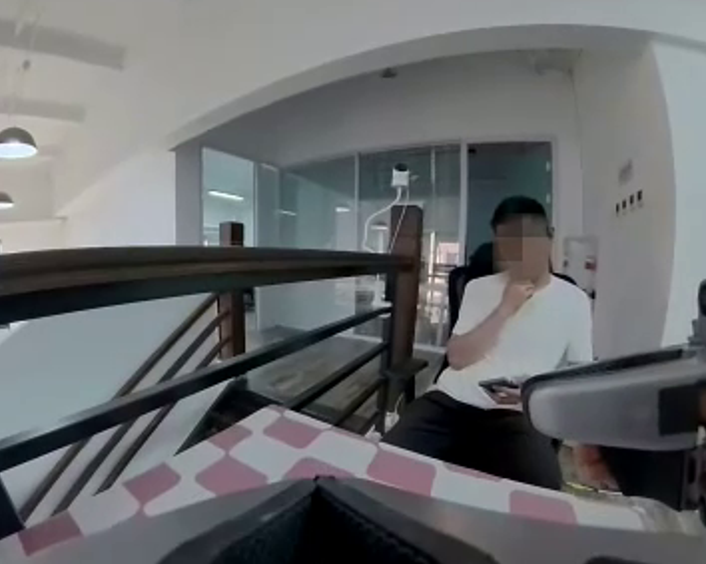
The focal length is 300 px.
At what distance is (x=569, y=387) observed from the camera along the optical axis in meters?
0.113

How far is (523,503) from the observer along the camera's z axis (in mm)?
285

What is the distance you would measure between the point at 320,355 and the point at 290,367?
1.655 feet

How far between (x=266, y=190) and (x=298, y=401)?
4.001m

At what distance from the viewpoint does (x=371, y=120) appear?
3434 millimetres

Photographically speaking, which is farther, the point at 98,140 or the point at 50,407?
the point at 98,140

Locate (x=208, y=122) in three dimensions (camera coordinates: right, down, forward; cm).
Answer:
(-117.4, -140.0, 227.1)

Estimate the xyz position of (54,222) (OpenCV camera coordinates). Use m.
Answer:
(-5.249, -1.300, 3.880)

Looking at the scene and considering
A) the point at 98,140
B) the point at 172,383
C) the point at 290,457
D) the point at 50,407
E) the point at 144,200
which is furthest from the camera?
the point at 98,140

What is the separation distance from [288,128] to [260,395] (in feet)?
11.192

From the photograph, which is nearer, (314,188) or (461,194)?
(461,194)

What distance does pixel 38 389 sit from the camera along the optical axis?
3.416 feet

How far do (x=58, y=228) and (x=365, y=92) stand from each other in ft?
18.254

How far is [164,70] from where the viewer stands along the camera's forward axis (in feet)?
7.810

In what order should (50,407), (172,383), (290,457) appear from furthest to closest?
(50,407), (172,383), (290,457)

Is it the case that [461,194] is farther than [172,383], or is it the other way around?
[461,194]

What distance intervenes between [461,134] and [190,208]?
3012mm

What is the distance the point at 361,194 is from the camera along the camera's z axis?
3904 mm

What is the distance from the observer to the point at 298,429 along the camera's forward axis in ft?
1.414

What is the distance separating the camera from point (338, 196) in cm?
408.2

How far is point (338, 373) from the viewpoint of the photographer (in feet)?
3.243

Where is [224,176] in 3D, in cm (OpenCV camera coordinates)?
(-172.5, -150.7, 386.4)

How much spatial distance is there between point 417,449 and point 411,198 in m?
3.294
